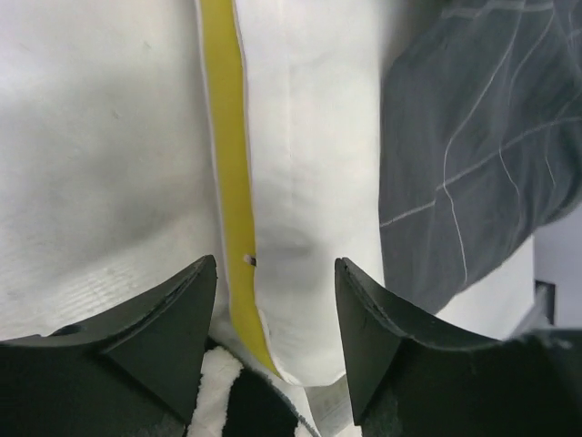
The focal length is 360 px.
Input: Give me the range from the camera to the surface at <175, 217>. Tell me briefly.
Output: About 20.9 cm.
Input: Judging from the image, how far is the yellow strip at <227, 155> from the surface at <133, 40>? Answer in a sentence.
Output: It comes to 8.4 cm.
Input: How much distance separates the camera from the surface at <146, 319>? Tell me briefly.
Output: 8.1 cm.
